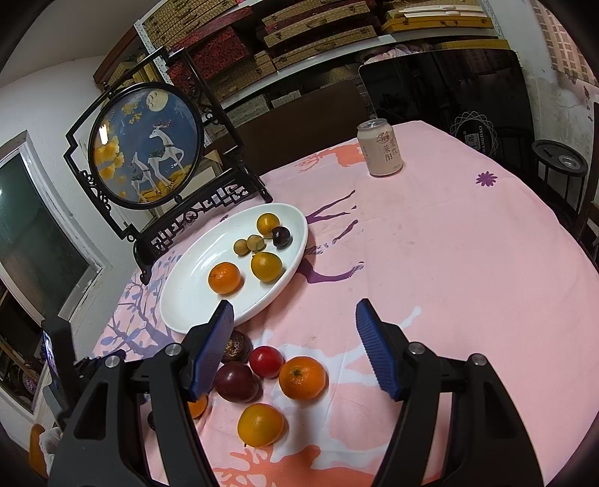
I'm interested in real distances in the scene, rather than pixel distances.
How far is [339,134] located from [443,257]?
1.01 m

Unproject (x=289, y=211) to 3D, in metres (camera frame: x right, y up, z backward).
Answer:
(-0.011, 0.051, -0.351)

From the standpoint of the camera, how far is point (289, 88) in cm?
100.6

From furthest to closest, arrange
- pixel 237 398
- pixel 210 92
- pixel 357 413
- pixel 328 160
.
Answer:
1. pixel 328 160
2. pixel 210 92
3. pixel 237 398
4. pixel 357 413

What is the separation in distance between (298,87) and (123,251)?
1418 millimetres

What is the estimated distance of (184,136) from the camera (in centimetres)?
43.8

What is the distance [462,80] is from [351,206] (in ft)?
7.17

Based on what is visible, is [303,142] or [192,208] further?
[303,142]

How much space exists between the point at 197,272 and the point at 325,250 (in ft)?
0.76

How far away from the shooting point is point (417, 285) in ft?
0.63

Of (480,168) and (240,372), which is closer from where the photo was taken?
(240,372)

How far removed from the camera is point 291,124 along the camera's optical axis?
1.05m

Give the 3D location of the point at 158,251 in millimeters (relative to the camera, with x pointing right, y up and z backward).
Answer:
(-372, -17, -544)

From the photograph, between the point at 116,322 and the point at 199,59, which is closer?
the point at 116,322

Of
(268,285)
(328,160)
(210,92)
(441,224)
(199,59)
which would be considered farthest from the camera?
(199,59)

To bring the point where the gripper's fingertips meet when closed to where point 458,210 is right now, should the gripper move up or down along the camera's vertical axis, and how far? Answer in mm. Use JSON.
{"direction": "up", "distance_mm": 77}

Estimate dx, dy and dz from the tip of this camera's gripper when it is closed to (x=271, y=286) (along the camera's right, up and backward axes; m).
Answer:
(-0.032, -0.014, -0.147)

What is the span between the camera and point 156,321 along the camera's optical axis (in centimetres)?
33.8

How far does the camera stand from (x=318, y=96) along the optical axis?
942 millimetres

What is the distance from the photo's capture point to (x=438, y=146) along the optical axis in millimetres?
350

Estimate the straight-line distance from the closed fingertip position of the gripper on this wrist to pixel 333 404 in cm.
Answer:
9.5

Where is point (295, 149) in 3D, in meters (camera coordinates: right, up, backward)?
(-0.005, 0.494, -1.123)

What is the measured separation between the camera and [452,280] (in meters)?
0.17

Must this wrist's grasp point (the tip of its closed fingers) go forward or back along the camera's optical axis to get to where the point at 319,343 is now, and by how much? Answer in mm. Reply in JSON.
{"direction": "forward", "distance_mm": 69}

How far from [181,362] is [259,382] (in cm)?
15.2

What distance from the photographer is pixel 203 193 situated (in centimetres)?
51.0

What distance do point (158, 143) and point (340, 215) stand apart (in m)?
0.43
